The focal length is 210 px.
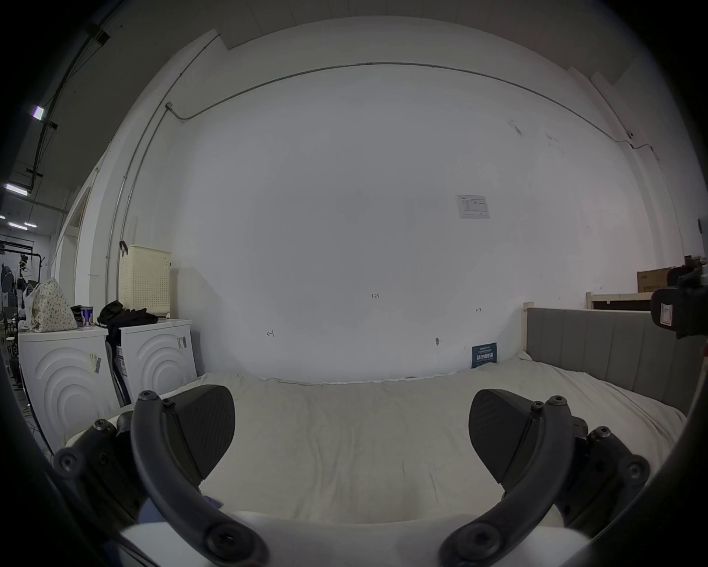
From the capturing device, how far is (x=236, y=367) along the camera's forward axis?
1.198 metres

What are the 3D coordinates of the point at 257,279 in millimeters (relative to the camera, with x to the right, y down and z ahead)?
(-604, -33, 1218)

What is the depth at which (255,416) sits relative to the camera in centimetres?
64.7

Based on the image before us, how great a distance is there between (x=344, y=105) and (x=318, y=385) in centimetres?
194.5

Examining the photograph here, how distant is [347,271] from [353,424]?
78.6cm

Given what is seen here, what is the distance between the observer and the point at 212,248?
1.269 meters

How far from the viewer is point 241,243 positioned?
1244 millimetres

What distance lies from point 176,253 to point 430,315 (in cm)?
194.2

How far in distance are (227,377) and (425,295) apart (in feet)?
4.094

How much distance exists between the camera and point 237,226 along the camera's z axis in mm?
1255

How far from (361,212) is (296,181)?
0.486 metres

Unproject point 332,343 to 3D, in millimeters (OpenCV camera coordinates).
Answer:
(-122, 333, 1153)

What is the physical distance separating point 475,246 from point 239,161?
5.883 ft

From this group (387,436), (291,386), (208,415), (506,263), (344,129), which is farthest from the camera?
(344,129)

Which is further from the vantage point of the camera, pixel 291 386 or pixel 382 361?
pixel 382 361

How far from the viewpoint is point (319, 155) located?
123.3cm

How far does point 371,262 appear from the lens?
1.167 m

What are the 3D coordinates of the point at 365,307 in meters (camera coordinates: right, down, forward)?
(0.060, 0.125, 1.154)

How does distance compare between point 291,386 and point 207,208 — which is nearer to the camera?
point 291,386

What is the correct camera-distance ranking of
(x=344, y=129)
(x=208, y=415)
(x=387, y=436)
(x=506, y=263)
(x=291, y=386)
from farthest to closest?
(x=344, y=129), (x=506, y=263), (x=291, y=386), (x=387, y=436), (x=208, y=415)

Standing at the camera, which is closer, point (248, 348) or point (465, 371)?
point (465, 371)

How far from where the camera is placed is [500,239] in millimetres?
1114

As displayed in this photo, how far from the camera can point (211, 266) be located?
126.2 centimetres
